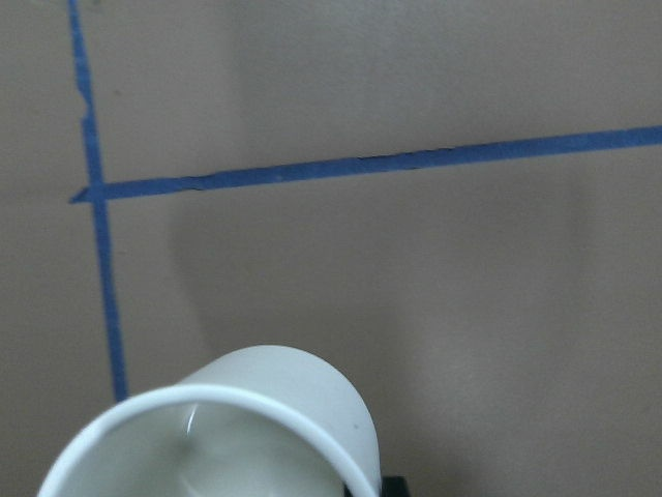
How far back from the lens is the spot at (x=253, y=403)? Approximately 6.1 in
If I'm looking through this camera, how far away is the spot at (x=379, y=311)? Approximately 11.2 in
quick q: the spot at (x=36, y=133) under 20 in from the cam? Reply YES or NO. YES
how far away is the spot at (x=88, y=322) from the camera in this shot Approximately 11.9 in
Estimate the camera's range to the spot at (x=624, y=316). Approximately 10.7 in
